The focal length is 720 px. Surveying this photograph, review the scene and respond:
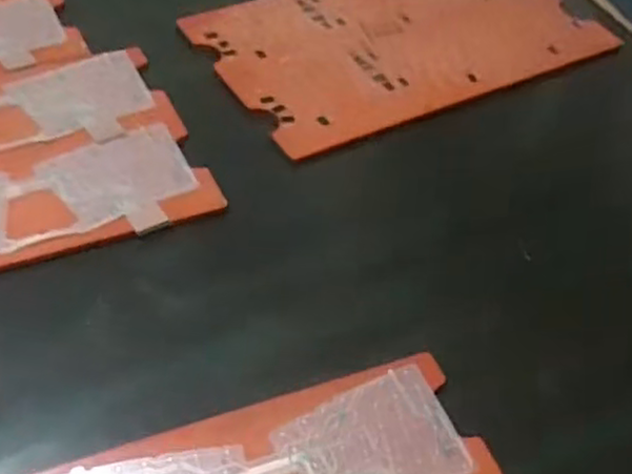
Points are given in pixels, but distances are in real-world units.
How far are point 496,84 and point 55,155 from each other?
46.3 centimetres

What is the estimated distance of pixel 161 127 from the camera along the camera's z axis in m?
0.714

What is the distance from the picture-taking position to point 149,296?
1.886 feet

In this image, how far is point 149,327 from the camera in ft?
1.833

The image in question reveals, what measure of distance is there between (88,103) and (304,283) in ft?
0.973

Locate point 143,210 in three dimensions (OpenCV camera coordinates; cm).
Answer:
(-15.1, -2.1, 63.6)

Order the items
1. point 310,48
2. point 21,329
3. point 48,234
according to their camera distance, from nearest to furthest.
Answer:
point 21,329 → point 48,234 → point 310,48

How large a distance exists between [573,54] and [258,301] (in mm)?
498

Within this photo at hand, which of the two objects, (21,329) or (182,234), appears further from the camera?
(182,234)

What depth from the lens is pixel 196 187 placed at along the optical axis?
666 mm

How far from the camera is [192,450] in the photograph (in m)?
0.493

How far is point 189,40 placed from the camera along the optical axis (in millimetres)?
810

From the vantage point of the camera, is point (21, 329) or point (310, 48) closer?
point (21, 329)

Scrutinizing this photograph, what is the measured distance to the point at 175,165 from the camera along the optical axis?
0.680 metres

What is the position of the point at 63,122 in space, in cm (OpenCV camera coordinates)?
(-24.3, -10.8, 70.7)

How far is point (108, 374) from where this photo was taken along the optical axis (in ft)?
1.741

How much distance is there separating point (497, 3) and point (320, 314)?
495mm

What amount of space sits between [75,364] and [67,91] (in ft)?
1.058

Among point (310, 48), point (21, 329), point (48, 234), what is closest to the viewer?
point (21, 329)

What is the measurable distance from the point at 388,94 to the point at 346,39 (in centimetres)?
10.2

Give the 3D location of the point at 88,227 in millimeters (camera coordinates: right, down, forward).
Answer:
(-194, -7, 616)

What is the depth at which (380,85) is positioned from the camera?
0.786 m
